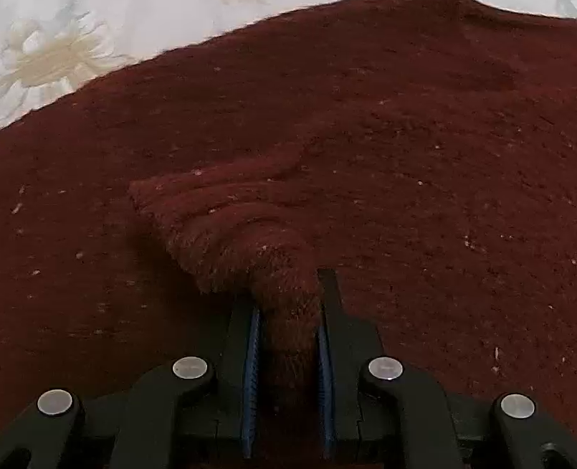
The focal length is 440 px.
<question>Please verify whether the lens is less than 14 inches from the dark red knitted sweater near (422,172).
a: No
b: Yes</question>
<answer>b: Yes</answer>
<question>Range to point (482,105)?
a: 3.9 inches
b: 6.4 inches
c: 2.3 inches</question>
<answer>b: 6.4 inches</answer>
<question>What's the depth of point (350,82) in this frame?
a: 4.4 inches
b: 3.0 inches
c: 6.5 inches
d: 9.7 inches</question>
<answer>c: 6.5 inches</answer>
